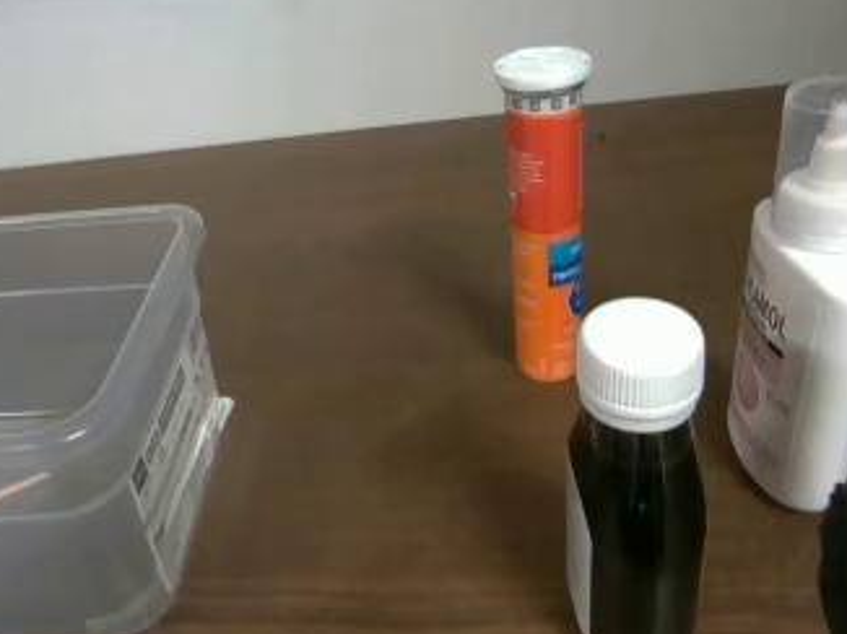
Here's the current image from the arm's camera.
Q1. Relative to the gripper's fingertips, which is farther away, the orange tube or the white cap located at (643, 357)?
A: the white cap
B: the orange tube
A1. B: the orange tube

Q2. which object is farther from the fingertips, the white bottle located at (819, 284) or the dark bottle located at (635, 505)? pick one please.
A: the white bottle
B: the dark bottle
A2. A: the white bottle

